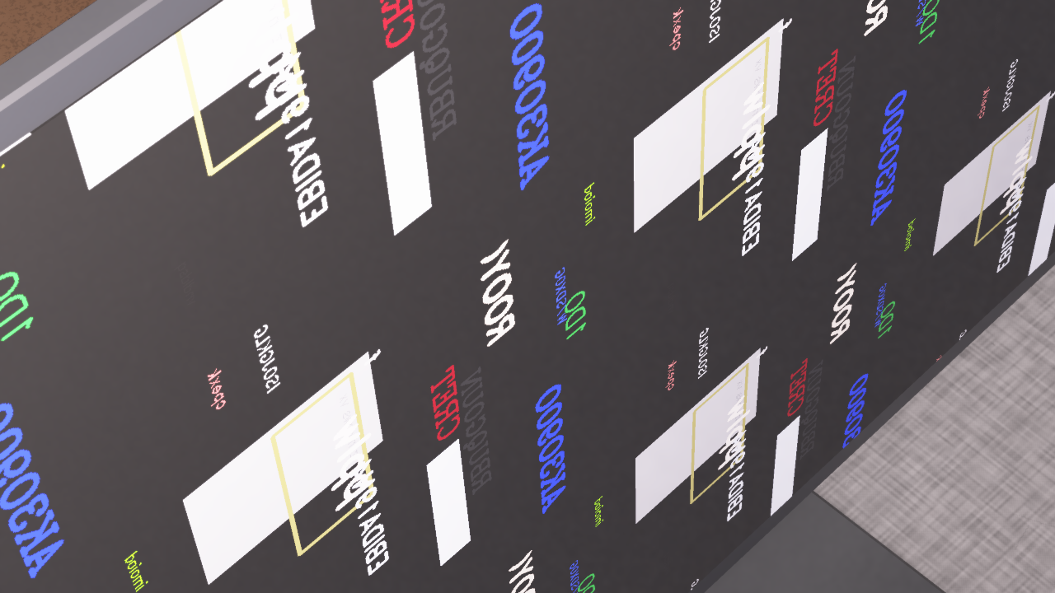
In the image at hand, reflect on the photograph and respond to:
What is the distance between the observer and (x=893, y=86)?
0.606 m

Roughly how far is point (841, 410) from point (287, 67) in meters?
0.355

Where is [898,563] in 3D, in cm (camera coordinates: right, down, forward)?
(13.1, 9.4, 80.7)

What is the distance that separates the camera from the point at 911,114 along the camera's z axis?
0.627m

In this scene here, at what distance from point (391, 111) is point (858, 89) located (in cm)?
19.0

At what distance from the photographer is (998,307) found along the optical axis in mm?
780

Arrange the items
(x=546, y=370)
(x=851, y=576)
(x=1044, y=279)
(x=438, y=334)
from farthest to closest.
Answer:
1. (x=1044, y=279)
2. (x=851, y=576)
3. (x=546, y=370)
4. (x=438, y=334)

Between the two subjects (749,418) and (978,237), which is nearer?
(749,418)

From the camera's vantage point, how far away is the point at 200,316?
43.0 cm

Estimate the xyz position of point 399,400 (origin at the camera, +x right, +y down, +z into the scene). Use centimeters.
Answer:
(-2.8, 2.3, 50.6)

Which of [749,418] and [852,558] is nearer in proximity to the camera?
[749,418]

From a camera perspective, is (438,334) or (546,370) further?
(546,370)

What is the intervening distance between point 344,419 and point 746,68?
0.129 meters

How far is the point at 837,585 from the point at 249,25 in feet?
1.524

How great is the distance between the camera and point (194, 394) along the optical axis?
1.456ft

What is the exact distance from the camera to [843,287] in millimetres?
663

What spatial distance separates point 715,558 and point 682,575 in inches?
0.67

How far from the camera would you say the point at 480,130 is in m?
0.466

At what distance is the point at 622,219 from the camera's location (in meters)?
0.535

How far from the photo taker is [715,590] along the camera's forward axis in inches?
31.63

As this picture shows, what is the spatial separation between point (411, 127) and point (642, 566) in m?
0.258

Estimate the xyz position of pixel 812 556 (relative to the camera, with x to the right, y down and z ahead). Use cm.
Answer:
(10.1, 9.2, 81.0)

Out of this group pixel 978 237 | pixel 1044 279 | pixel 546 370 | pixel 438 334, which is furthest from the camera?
pixel 1044 279
